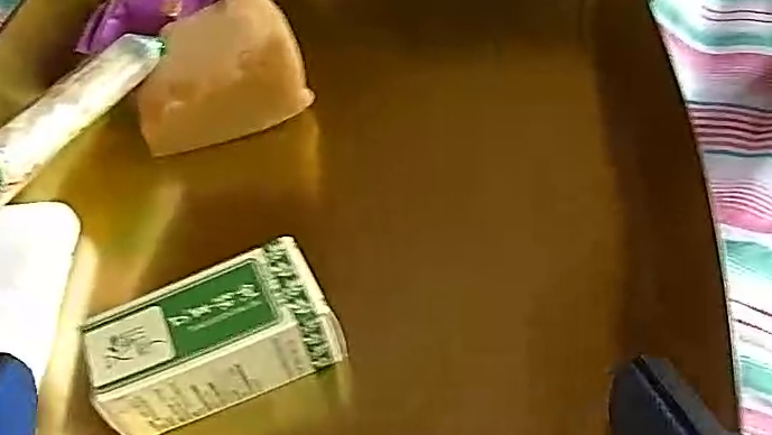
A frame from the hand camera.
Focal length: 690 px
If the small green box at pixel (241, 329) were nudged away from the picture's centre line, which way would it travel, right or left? left
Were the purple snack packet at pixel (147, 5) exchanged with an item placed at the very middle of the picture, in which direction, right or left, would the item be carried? left
